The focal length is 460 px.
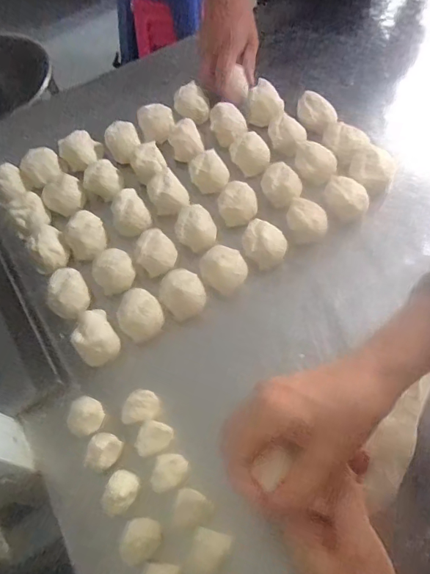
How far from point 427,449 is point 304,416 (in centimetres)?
20.1

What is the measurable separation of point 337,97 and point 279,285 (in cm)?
31.2

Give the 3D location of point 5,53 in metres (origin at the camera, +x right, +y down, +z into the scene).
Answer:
(-0.588, -0.654, 1.277)

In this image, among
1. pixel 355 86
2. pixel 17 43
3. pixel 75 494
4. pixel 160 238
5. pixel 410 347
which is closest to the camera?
pixel 410 347

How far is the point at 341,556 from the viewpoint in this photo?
0.28 metres

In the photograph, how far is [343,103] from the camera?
64.3 cm

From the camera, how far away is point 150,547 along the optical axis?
383 millimetres

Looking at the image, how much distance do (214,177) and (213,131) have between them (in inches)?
3.46

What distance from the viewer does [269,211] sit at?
568 millimetres

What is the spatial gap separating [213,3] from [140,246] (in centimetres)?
36.1

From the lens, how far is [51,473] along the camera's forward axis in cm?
46.1

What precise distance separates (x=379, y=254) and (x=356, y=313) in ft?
0.26

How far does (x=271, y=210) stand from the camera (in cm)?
56.8

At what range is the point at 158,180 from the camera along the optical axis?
1.806 feet

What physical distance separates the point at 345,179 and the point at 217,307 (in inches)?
8.51

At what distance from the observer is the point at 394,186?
559 mm

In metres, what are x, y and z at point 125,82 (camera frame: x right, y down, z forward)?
(-0.148, -0.340, 0.758)

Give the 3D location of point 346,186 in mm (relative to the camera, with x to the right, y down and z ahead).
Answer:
(155, -118, 534)

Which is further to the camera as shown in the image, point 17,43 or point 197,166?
point 17,43

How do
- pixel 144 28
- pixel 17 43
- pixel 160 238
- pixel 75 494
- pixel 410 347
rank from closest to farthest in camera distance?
pixel 410 347 < pixel 75 494 < pixel 160 238 < pixel 17 43 < pixel 144 28

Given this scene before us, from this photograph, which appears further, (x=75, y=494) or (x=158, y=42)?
(x=158, y=42)

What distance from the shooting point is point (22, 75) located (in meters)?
1.32

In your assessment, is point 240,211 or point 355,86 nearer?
point 240,211
